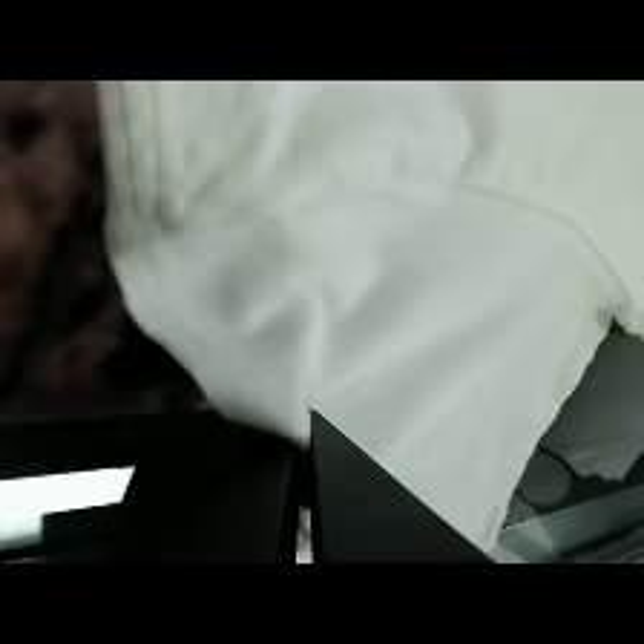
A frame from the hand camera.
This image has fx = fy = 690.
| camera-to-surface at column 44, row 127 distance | 6.5 inches |
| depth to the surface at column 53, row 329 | 7.4 inches |
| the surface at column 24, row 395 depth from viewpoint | 7.6 inches |
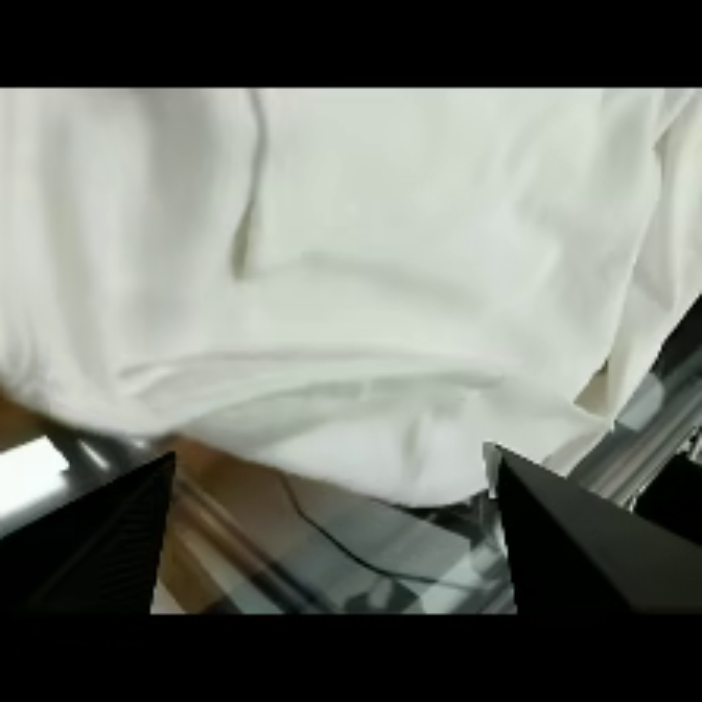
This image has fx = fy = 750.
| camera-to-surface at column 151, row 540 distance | 4.9 inches |
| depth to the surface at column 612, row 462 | 24.3 inches |
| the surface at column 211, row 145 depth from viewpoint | 8.1 inches |
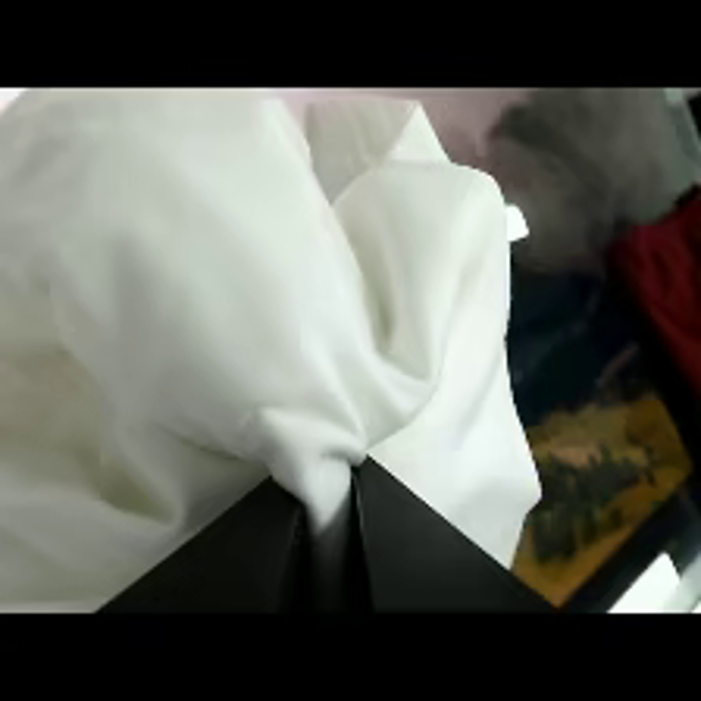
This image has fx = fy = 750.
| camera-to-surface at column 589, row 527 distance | 31.3 inches |
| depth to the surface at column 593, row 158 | 37.9 inches |
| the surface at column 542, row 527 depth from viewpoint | 29.7 inches |
